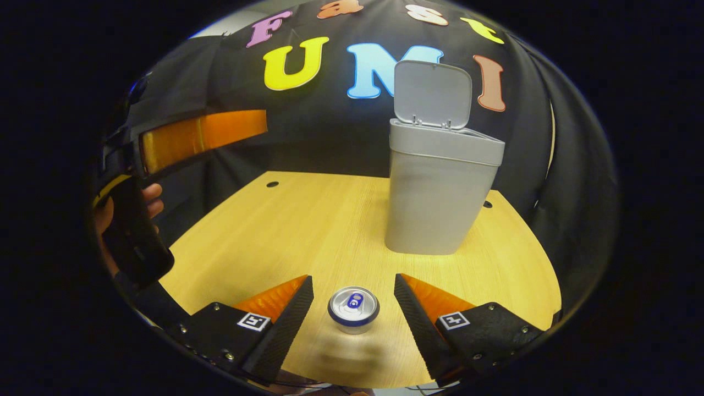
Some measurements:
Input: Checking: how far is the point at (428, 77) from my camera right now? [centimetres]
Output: 27.1 centimeters.
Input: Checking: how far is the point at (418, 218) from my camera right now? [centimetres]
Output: 31.0 centimeters.
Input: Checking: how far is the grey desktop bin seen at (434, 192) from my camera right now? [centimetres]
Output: 27.2 centimeters.
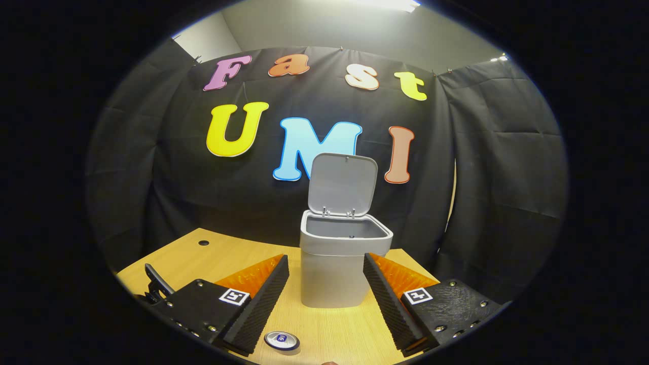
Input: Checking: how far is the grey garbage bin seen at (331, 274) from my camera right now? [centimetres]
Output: 29.9 centimeters.
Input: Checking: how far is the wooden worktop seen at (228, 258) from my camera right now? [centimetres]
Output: 48.8 centimeters.
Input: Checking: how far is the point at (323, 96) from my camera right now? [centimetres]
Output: 62.4 centimeters.
